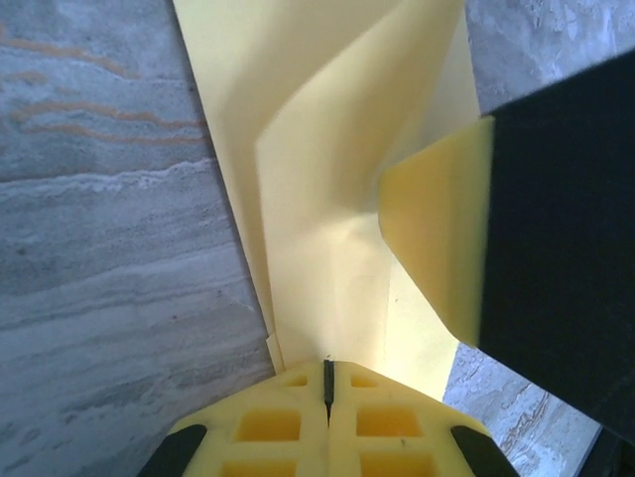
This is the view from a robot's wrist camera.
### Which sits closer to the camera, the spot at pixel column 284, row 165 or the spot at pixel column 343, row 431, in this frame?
spot at pixel column 343, row 431

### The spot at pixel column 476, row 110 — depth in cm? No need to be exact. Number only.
13

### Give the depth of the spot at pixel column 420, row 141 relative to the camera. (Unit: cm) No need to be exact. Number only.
11

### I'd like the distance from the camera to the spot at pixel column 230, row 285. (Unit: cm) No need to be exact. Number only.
8

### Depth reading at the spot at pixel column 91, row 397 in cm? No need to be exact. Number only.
6

